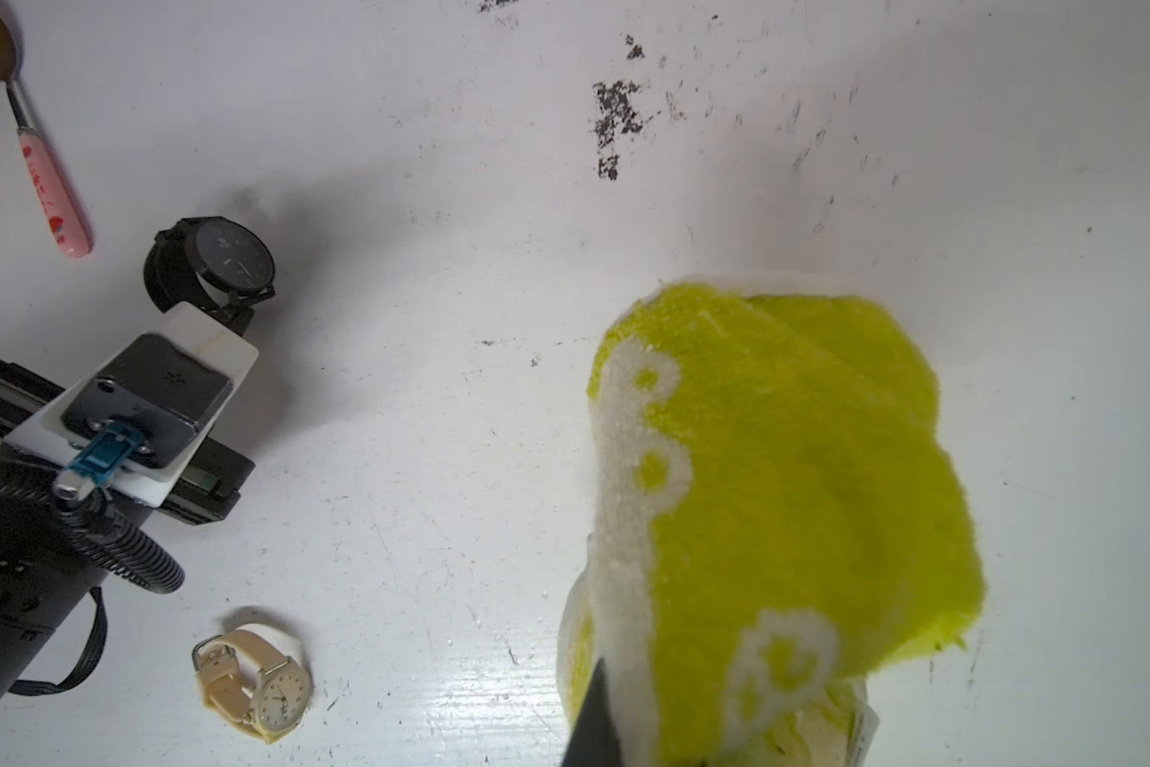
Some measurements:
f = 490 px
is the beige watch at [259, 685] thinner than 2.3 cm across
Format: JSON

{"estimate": false}

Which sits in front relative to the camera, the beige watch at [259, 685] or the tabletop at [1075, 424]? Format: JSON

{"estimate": "tabletop"}

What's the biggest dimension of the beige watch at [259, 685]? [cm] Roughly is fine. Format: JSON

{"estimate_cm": 8}

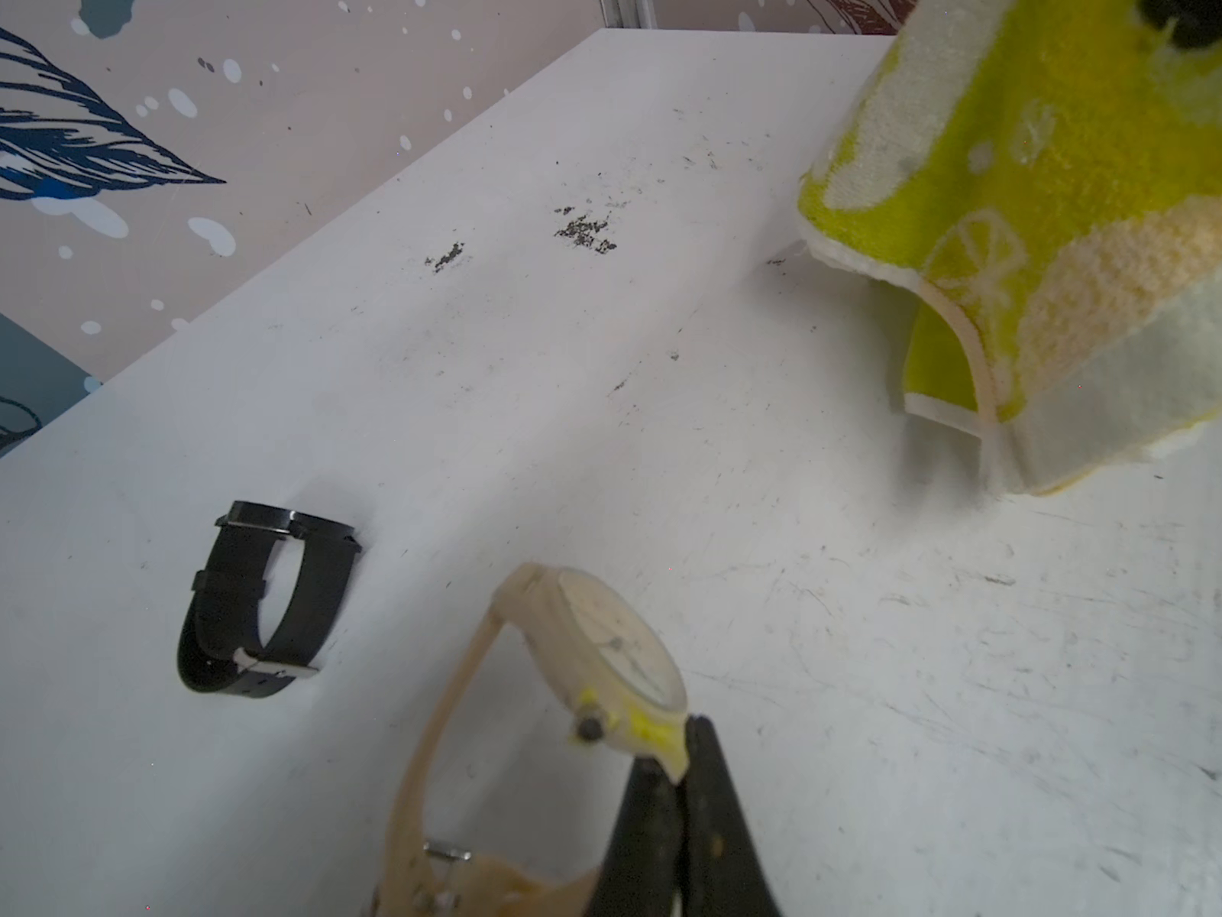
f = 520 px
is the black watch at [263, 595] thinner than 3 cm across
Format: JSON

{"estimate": false}

